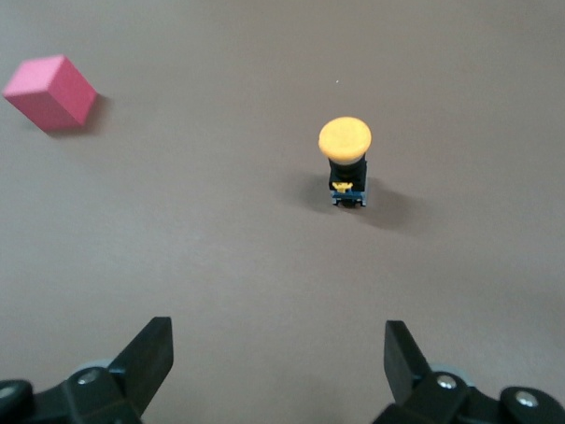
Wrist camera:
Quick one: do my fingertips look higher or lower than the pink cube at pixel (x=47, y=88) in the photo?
lower

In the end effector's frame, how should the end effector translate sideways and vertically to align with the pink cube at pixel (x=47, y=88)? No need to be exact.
left: 27 centimeters; up: 17 centimeters

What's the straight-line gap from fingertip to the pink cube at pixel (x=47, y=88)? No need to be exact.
41 centimeters

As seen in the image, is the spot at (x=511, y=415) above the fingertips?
no

